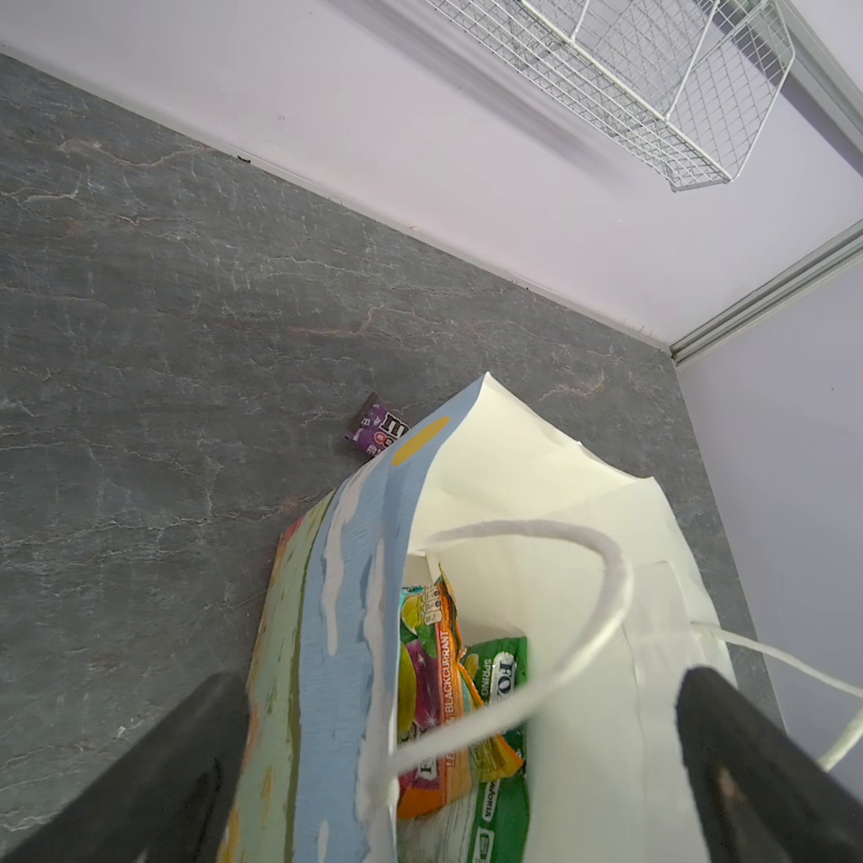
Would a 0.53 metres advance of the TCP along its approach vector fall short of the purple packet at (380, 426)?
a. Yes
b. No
b. No
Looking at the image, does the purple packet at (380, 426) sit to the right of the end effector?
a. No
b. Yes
a. No
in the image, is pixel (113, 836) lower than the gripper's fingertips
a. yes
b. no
a. yes
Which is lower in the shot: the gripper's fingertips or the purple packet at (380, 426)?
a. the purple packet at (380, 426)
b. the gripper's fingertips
b. the gripper's fingertips
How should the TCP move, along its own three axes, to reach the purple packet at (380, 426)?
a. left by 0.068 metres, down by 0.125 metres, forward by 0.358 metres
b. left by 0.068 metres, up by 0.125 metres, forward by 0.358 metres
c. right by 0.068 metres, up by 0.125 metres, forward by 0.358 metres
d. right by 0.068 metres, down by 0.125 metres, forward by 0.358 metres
a. left by 0.068 metres, down by 0.125 metres, forward by 0.358 metres
